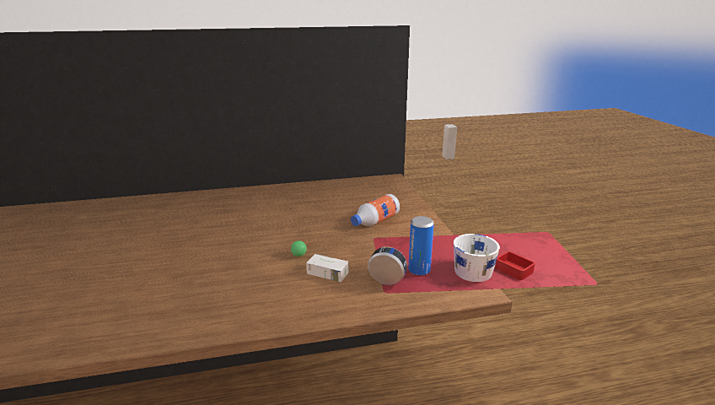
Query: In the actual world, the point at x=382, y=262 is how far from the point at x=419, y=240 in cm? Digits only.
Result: 9.9
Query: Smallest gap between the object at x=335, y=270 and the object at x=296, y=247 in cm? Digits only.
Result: 4.4
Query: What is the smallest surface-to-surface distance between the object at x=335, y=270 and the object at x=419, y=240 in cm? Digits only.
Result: 14.2
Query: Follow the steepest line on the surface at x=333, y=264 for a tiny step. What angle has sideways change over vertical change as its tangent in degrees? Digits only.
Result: 88
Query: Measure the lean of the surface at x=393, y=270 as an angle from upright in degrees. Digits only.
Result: 0
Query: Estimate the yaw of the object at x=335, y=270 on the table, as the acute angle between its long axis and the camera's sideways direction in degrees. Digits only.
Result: 24
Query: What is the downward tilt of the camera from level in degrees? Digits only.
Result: 24
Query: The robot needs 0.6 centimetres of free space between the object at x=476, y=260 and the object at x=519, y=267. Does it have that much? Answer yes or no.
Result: yes
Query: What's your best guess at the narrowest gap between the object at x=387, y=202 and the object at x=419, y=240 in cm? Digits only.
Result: 20.7
